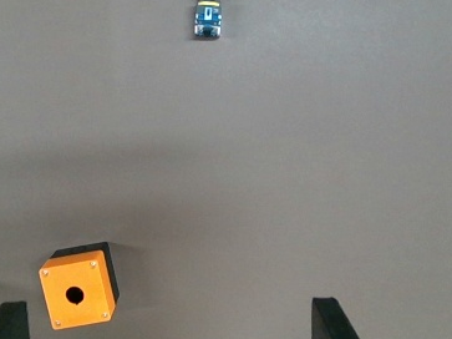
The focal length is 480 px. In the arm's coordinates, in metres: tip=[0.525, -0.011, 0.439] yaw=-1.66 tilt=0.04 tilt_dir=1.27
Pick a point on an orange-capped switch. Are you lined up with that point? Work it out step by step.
Orange-capped switch: pixel (79, 279)
Spot straight below the gripper: (203, 142)
Error right in the picture ≈ -0.147 m
Error up in the picture ≈ -0.155 m
Picture right, in the arm's axes = (cos(yaw), sin(yaw)) = (cos(-1.66), sin(-1.66)) = (-0.089, -0.996)
Picture up, in the arm's axes = (-sin(yaw), cos(yaw)) = (0.996, -0.089)
Move = error right × picture right + error up × picture up = -0.147 × (-0.089, -0.996) + (-0.155) × (0.996, -0.089) = (-0.141, 0.160) m
Target = tip + move = (0.525, -0.011) + (-0.141, 0.160) = (0.384, 0.149) m
Distance to move = √((-0.141)² + 0.160²) = 0.213 m
Lined up (within 0.02 m)? 0.213 ≥ 0.02, so no
